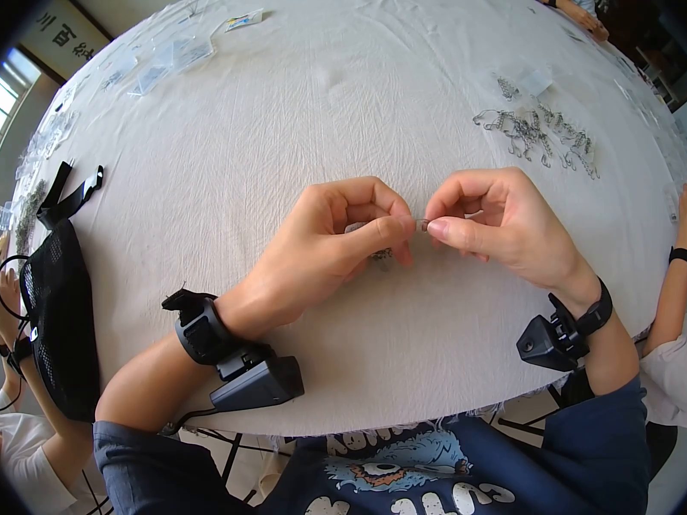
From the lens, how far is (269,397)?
0.14 meters

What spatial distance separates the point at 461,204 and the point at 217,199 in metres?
0.20

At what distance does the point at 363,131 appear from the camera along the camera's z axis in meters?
0.23

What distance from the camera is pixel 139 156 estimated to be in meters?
0.24

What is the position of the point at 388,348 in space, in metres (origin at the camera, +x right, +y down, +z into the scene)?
(0.034, 0.068, 0.189)

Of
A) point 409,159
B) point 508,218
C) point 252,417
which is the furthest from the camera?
point 409,159

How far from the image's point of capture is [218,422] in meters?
0.18

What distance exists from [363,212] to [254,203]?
10.0 cm

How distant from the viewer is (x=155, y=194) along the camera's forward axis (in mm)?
224

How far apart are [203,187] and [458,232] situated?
0.22m

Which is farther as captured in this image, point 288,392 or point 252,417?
point 252,417

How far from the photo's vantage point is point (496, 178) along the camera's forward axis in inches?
5.32

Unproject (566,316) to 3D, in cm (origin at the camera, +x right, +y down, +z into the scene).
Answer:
(16.5, 4.2, 14.0)

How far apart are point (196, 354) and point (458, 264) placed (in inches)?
7.97

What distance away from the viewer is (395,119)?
0.745 feet

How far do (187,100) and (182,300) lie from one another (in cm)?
26.9

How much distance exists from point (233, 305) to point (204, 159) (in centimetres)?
17.3

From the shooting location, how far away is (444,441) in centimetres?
25.2

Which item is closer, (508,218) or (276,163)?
(508,218)

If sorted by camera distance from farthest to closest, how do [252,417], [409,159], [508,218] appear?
[409,159]
[252,417]
[508,218]

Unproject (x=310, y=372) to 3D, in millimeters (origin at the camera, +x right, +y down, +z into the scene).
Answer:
(-25, 87, 187)

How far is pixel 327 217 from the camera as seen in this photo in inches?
6.10
